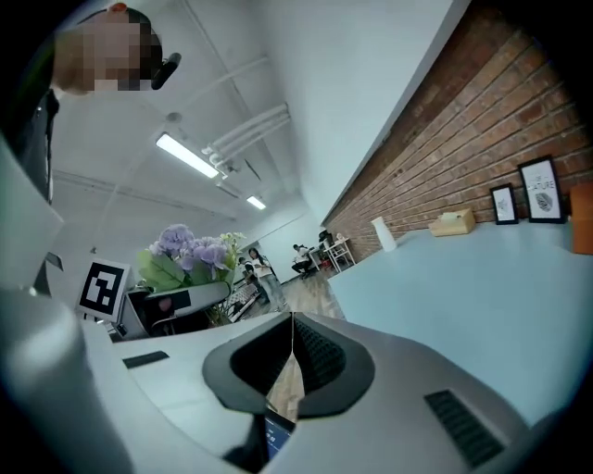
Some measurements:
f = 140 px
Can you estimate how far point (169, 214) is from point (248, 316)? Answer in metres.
3.50 metres
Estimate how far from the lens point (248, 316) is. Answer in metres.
3.45 metres
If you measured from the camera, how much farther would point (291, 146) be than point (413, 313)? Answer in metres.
2.45 metres
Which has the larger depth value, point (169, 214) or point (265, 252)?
point (265, 252)
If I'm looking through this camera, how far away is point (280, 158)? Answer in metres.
3.12 metres
